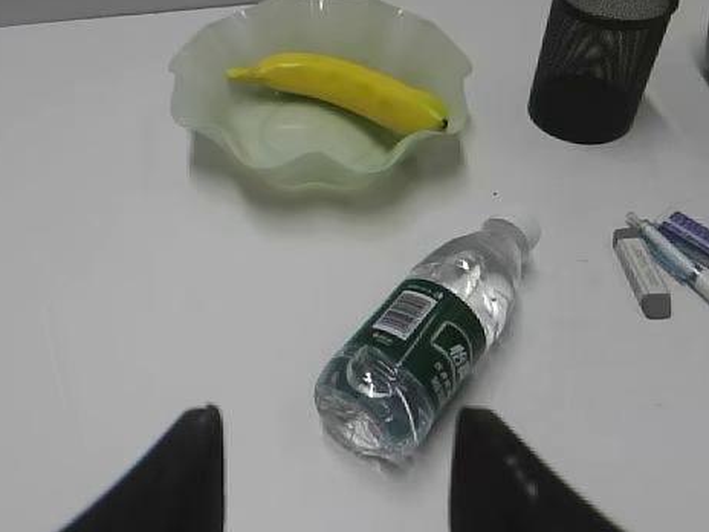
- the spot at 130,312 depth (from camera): 44.7 cm.
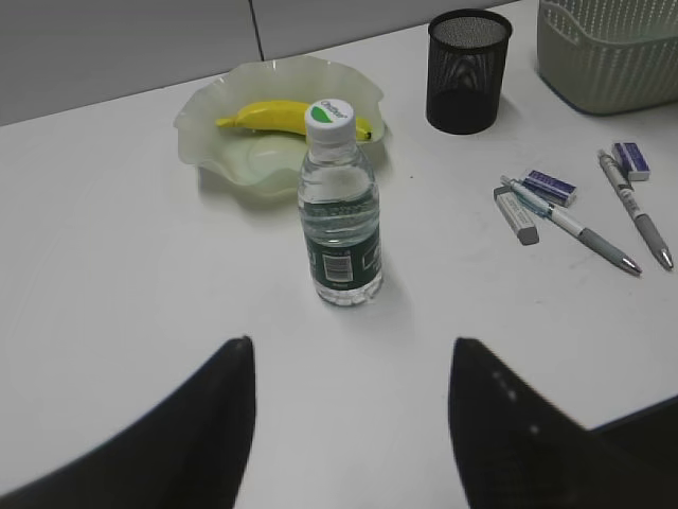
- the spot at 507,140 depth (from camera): 55.1 cm.
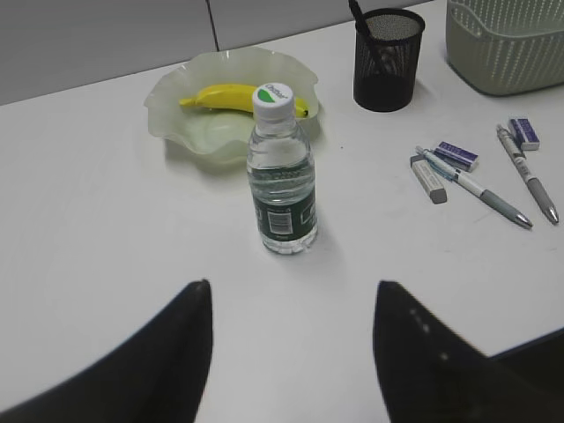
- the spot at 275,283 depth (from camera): 40.6 cm.
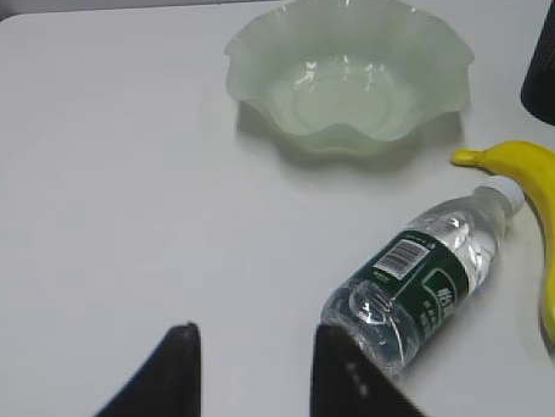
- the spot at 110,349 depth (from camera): 39.5 cm.
